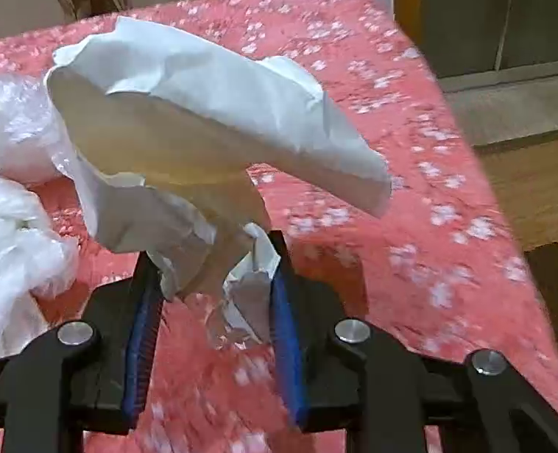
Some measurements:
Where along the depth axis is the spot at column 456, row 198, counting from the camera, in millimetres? About 210 millimetres.
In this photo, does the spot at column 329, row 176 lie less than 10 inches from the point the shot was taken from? Yes.
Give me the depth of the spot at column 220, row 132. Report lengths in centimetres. About 9.8 centimetres.
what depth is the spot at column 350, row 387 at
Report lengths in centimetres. About 7.5 centimetres.
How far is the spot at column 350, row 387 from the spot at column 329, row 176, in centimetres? About 6.3 centimetres.
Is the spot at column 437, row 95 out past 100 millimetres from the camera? Yes.
